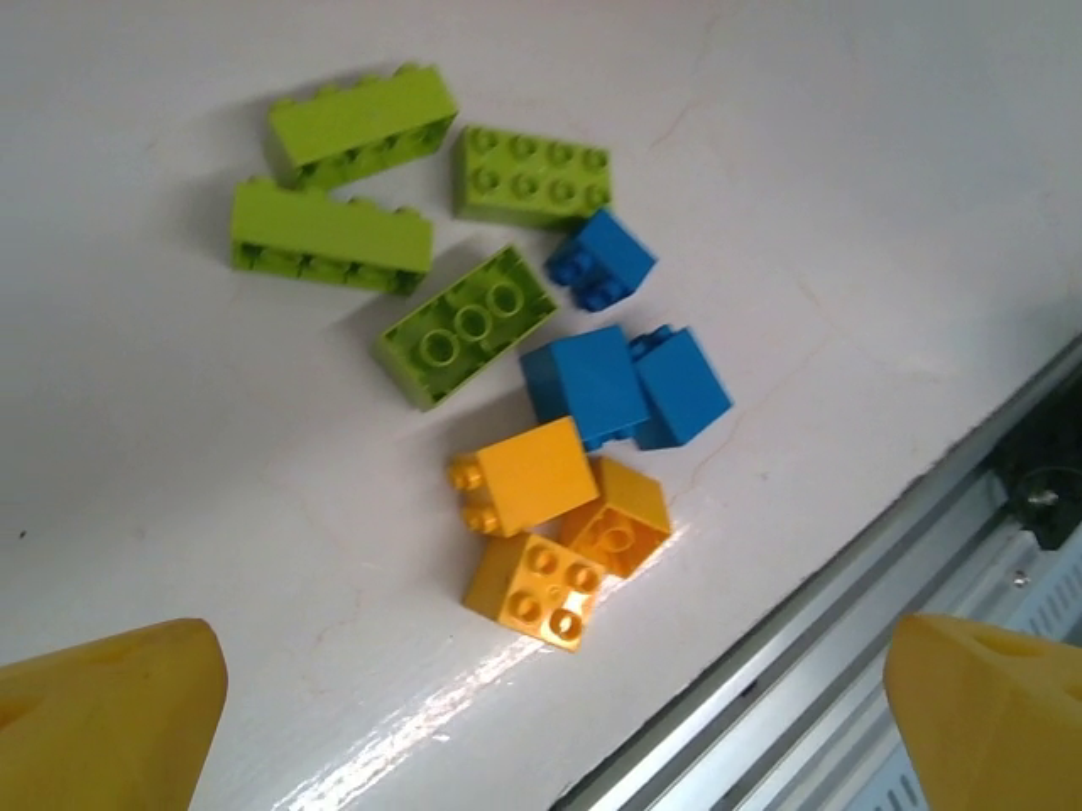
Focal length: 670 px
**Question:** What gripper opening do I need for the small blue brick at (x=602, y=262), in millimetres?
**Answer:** About 32 mm across.

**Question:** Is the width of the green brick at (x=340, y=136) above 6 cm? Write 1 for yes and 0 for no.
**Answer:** 0

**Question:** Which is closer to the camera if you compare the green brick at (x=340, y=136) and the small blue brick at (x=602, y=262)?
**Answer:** The green brick sits closer.

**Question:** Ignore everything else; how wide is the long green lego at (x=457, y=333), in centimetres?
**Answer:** Around 3.0 cm across.

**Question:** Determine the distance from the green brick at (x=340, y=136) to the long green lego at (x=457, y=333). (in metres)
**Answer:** Roughly 0.076 m in a straight line.

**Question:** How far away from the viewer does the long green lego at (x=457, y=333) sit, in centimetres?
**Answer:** Depth: 23.8 cm.

